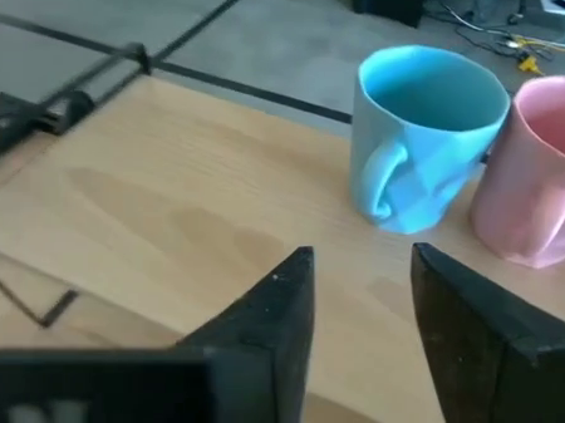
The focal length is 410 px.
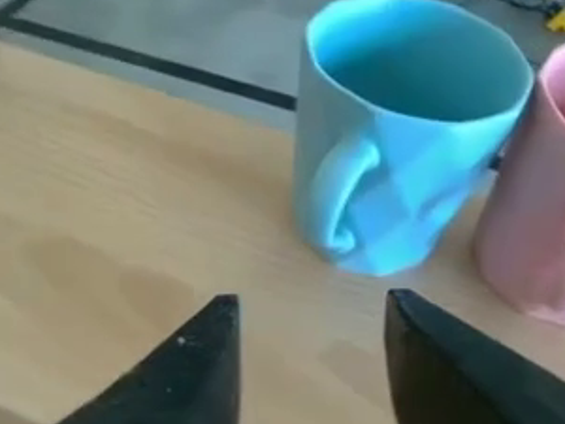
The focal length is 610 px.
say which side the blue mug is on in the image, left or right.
Right.

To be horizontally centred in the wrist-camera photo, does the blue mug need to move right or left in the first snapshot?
Left.

